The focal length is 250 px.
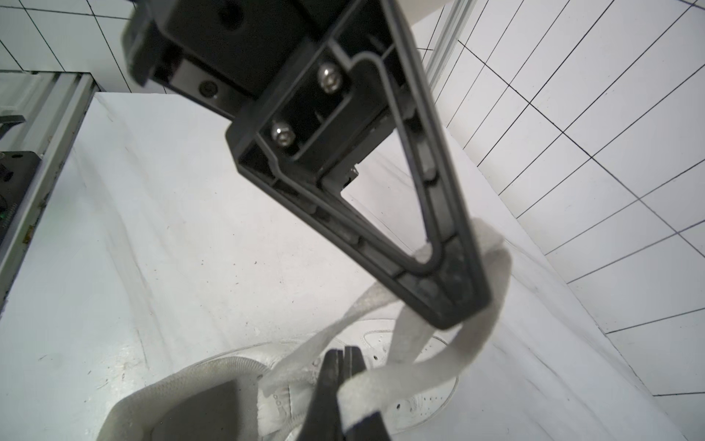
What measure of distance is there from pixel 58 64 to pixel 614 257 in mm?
946

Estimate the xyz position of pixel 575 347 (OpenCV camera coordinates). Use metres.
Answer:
(0.323, 0.164, 0.339)

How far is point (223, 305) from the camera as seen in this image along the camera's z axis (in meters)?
0.279

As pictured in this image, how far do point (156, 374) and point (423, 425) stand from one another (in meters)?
0.268

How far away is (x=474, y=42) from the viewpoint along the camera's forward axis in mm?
534

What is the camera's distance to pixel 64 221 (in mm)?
297

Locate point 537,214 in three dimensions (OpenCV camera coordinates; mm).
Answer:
(359, -11, 452)

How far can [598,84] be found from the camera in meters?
0.361

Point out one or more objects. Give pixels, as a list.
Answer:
- lace (473, 340)

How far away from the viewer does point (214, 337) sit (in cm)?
26.0

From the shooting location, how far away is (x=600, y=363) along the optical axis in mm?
334

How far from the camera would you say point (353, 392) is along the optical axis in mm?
70

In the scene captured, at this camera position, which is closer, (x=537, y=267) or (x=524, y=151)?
(x=537, y=267)

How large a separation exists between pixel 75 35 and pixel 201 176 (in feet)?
1.047

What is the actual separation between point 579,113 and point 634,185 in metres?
0.124

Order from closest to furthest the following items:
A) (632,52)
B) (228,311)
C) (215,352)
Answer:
(215,352)
(228,311)
(632,52)

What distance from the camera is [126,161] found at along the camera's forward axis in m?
0.362

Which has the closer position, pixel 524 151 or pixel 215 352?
pixel 215 352
